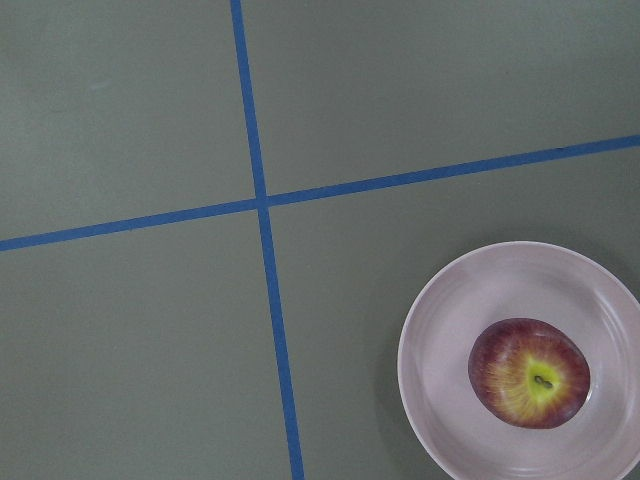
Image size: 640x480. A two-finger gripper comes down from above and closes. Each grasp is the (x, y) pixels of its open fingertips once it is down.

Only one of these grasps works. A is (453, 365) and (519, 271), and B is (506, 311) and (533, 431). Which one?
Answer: B

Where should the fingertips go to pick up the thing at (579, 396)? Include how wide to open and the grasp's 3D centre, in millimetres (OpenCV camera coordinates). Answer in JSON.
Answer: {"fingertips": [[504, 429], [538, 312]], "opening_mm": 90, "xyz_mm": [149, 95, 344]}

